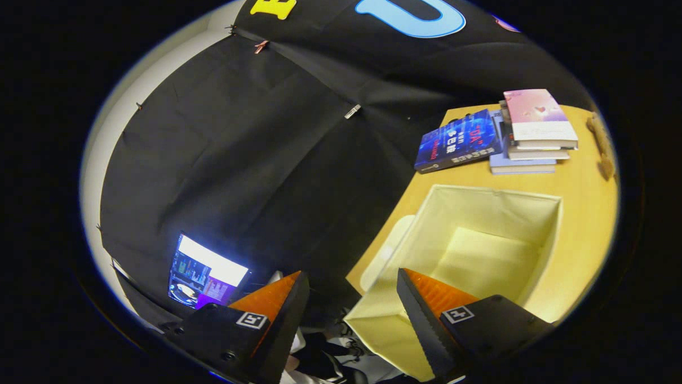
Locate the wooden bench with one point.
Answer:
(578, 185)

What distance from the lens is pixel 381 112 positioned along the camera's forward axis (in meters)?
0.862

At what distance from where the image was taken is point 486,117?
1.137ft

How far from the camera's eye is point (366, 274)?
458 millimetres

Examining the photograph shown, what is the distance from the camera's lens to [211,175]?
69.7 cm

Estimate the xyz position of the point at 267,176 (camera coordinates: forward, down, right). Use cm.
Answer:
(78.2, -8.3, -33.0)

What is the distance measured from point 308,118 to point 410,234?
789 mm

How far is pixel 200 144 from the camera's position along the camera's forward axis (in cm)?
66.8

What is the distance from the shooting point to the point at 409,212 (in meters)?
0.488

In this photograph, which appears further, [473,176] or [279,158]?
[279,158]

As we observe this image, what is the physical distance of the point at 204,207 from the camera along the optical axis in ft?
2.267

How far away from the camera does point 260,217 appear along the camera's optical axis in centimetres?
77.3

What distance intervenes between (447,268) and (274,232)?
723 millimetres

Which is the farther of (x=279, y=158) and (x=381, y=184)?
(x=381, y=184)

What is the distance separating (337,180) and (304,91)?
0.562 metres

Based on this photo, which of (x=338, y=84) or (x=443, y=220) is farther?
(x=338, y=84)

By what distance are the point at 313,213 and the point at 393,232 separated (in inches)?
17.66

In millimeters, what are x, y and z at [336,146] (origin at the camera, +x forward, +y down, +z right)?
(867, -252, -25)
